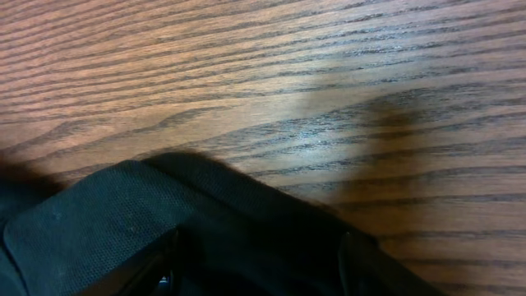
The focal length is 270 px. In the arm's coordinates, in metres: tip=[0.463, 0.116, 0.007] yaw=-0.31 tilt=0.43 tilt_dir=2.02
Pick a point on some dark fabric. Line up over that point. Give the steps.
Dark fabric: at (264, 239)
Where the gripper would land: (262, 240)
Error right in the picture ≈ 0.001 m
Error up in the picture ≈ 0.000 m
Picture right, in the arm's axes = (cos(yaw), sin(yaw)) = (cos(-0.31), sin(-0.31)) = (0.952, -0.305)
Picture up, in the arm's axes = (-sin(yaw), cos(yaw)) = (0.305, 0.952)
Move = error right × picture right + error up × picture up = 0.001 × (0.952, -0.305) + 0.000 × (0.305, 0.952) = (0.001, 0.000) m
Target = tip + move = (0.463, 0.116) + (0.001, 0.000) = (0.464, 0.116) m
Distance to move = √(0.001² + 0.000²) = 0.001 m
Lined up already (within 0.02 m)? 0.001 < 0.02, so yes
